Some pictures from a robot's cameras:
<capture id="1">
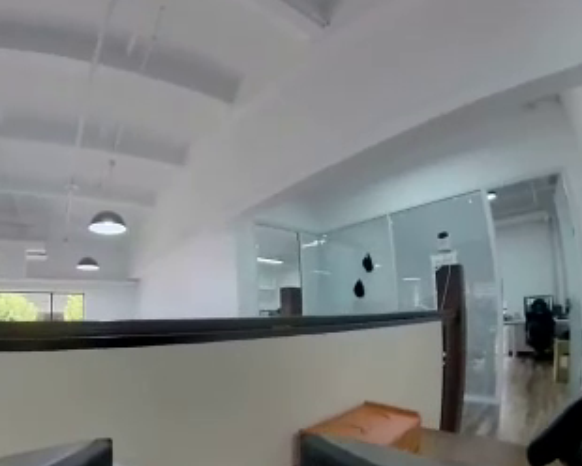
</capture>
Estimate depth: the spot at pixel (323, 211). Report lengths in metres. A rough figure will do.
approximately 4.8 metres
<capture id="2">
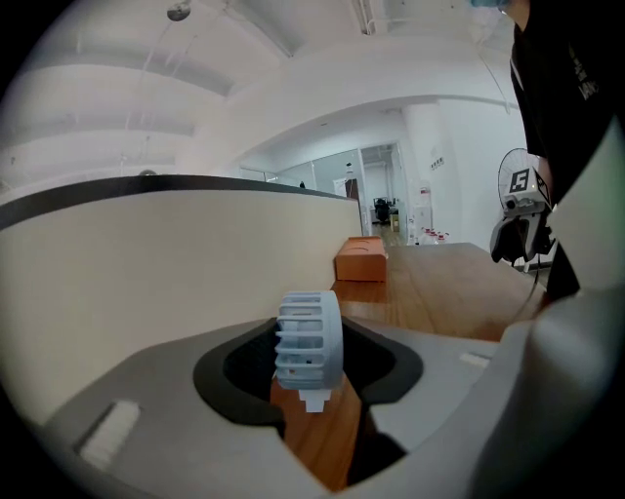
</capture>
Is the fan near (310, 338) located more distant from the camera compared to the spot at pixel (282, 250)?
no
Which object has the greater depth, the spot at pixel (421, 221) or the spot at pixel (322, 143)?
the spot at pixel (322, 143)
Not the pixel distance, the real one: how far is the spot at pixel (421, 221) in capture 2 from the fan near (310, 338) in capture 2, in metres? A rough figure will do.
approximately 3.1 metres
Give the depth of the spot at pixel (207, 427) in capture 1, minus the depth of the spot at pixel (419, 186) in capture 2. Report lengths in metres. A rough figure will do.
-2.1 metres
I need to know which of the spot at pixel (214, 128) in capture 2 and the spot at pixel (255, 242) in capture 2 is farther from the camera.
the spot at pixel (214, 128) in capture 2
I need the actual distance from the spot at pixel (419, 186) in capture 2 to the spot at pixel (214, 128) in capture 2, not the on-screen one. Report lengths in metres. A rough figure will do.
approximately 4.4 metres
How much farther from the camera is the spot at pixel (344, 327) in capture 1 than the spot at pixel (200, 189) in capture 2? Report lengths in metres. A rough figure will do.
0.5 metres
